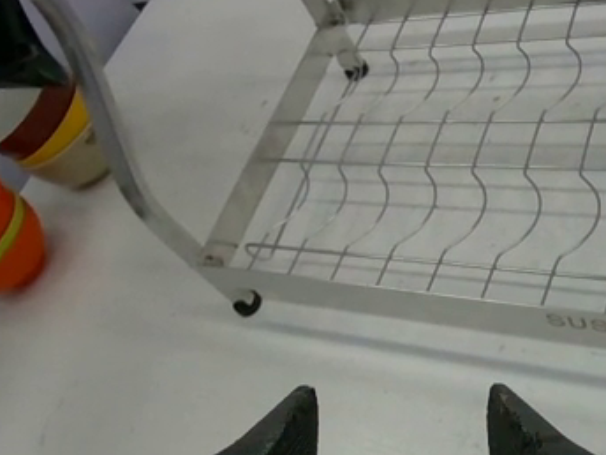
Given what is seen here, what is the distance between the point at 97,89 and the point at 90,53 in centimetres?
2.0

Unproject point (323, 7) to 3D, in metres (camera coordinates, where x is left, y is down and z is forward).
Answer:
(-0.020, -0.194, 0.643)

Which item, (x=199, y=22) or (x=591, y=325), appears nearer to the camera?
(x=591, y=325)

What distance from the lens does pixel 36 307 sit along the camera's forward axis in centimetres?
71.9

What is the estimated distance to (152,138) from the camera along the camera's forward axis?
78.6 centimetres

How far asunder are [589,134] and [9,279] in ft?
1.86

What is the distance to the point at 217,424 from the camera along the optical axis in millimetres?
518

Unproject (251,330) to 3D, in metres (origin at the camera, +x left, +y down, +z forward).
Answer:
(0.040, 0.082, 0.555)

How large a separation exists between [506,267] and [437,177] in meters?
0.11

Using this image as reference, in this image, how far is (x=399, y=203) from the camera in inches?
21.82

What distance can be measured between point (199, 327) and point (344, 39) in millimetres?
298

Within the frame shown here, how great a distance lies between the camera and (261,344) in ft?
1.77

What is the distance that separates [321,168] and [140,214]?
18.5 cm

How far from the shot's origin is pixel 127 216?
0.73 m

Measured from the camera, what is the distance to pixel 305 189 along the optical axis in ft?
2.01

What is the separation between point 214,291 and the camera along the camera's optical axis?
0.60 meters

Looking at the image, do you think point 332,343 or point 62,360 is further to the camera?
point 62,360

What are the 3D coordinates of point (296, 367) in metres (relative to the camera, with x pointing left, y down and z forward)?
(0.004, 0.103, 0.510)

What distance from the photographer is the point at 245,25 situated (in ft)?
2.73

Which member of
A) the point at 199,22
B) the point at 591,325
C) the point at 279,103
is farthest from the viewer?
the point at 199,22

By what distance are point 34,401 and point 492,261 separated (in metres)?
0.42

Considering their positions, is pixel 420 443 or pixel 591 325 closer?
pixel 591 325

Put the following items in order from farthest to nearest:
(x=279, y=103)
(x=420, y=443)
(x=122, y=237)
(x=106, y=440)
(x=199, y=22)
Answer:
(x=199, y=22) > (x=122, y=237) > (x=279, y=103) > (x=106, y=440) > (x=420, y=443)
